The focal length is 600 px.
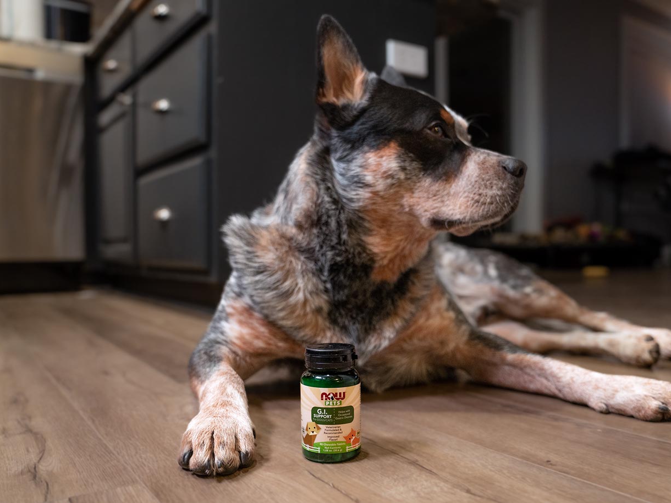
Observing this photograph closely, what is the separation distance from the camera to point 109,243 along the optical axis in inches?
147

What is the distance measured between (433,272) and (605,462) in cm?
58

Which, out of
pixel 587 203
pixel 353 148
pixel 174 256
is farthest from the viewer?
pixel 587 203

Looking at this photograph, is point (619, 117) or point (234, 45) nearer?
point (234, 45)

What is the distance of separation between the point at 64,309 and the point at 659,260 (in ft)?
21.6

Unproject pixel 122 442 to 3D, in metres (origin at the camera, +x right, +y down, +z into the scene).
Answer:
(-0.33, 0.30, 0.98)

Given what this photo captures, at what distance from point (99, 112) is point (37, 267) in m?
1.05

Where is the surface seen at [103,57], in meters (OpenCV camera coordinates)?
(-1.37, -1.15, 3.72)

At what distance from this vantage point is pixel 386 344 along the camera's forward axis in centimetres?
119

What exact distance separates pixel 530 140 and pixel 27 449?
21.6 ft

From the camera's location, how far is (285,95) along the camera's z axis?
7.67 feet

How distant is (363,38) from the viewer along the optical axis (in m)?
2.35

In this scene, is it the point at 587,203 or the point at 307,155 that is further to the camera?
the point at 587,203

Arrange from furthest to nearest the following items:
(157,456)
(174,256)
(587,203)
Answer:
(587,203) → (174,256) → (157,456)

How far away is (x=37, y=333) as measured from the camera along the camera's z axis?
7.29 feet

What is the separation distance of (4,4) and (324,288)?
3.60m

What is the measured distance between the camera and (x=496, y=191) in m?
1.12

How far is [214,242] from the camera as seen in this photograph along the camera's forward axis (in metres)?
2.38

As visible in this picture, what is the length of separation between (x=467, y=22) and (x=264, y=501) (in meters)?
2.79

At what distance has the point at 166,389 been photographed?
1.34 metres

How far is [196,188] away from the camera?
245 centimetres

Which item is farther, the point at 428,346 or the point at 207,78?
the point at 207,78

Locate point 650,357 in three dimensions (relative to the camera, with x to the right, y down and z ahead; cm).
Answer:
(77, 26, 140)
